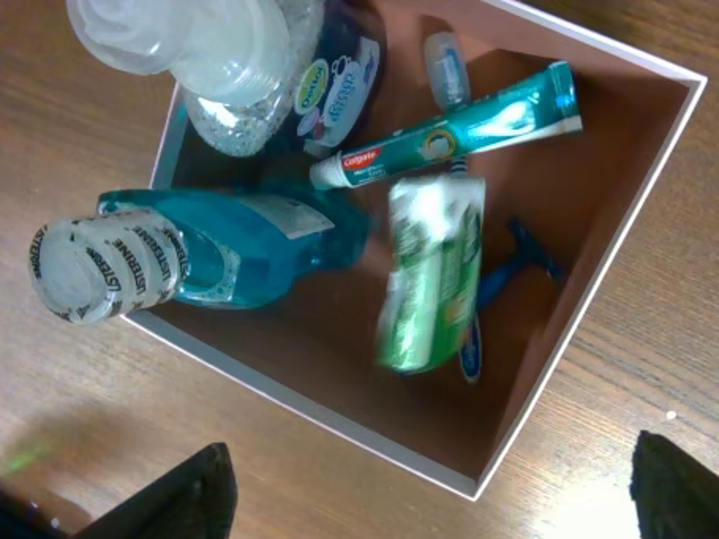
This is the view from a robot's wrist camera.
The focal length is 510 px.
Question: Tell me the sideways distance I'd have to cover to line up with the toothpaste tube at x=531, y=111.
Answer: 5.7 cm to the right

Question: Robot, how far up or down in your own frame do you need to shift to line up with the toothpaste tube at x=531, y=111?
Answer: 4.4 cm up

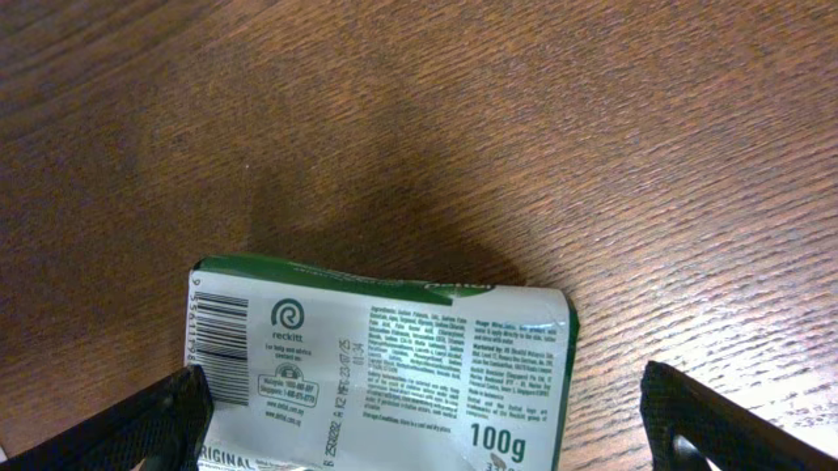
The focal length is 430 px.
Question: Tell me the sideways distance I'd have to cover to line up with the green-and-white carton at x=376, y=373.
Answer: 0.8 cm to the left

Question: Robot, how far up or down in your own frame do you need to shift to line up with the green-and-white carton?
Answer: 0.8 cm up

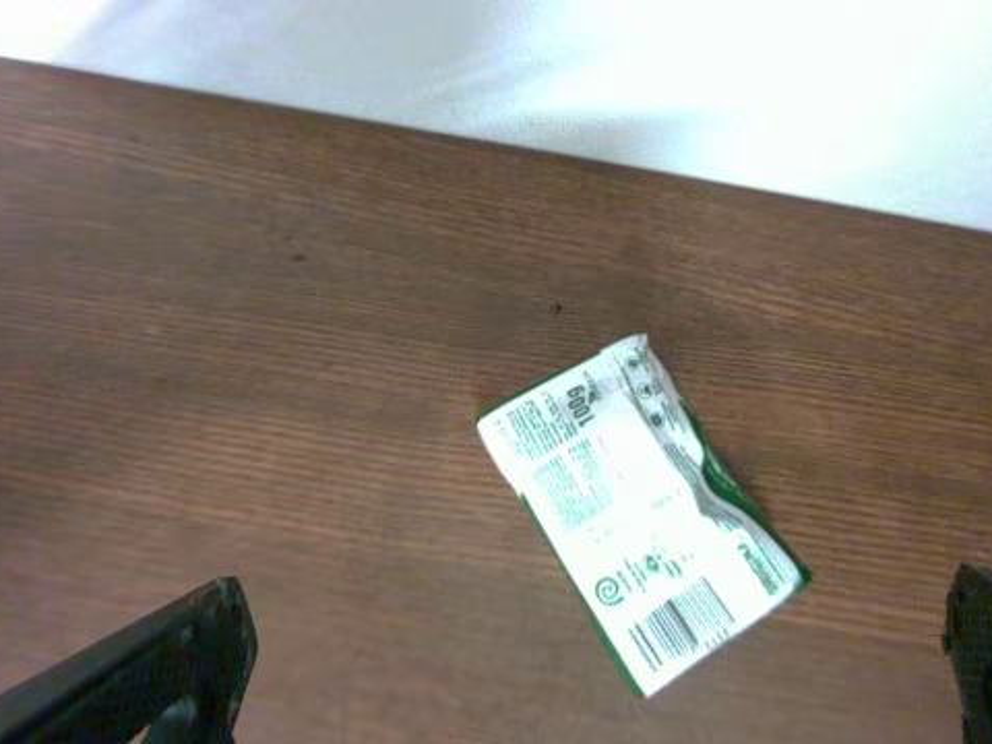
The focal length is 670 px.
Question: Tell me the sideways distance I'd have to cover to line up with the green-and-white packet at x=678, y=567.
Answer: 2.7 cm to the right

